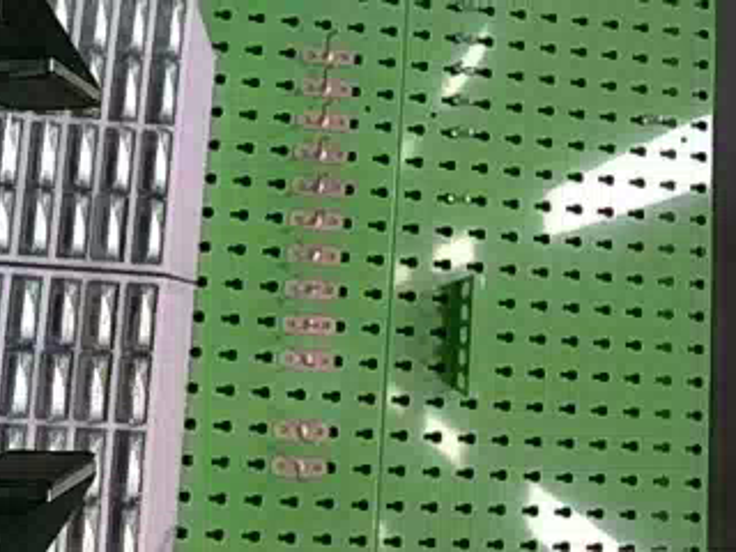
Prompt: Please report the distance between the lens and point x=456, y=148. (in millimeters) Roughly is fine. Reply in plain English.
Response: Looks like 760 mm.

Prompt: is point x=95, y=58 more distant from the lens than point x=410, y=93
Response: Nope.

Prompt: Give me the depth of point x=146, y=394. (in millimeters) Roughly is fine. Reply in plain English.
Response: Close to 521 mm.

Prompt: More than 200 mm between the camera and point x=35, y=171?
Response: Yep.

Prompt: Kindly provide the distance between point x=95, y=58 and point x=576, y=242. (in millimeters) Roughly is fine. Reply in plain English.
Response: 701 mm

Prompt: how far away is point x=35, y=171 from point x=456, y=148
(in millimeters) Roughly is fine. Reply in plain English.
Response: About 560 mm apart.

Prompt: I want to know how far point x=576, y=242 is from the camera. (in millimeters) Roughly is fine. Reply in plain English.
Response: That's 784 mm.

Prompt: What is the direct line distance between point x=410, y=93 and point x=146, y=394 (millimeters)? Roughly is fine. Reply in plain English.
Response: Straight line: 558 mm.

